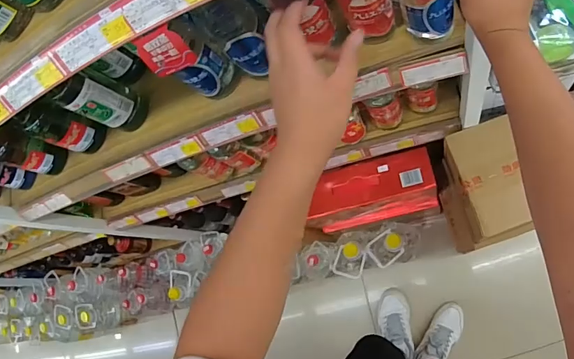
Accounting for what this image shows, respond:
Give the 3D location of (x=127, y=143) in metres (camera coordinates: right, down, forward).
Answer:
(-0.264, -0.063, 0.677)

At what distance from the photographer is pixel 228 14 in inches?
18.83

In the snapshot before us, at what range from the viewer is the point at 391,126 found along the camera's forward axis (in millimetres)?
819

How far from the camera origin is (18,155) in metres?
0.68

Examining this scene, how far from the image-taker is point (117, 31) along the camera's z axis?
0.34 meters

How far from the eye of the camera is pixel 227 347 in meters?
0.37

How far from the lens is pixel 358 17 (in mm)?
489

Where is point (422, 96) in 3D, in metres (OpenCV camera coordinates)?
(0.238, -0.150, 0.730)

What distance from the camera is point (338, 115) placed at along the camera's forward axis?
15.29 inches

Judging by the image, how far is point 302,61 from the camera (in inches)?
14.50

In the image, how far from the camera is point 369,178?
94.4cm

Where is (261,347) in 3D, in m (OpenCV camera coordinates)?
(-0.027, 0.160, 0.390)

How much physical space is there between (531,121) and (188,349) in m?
0.37
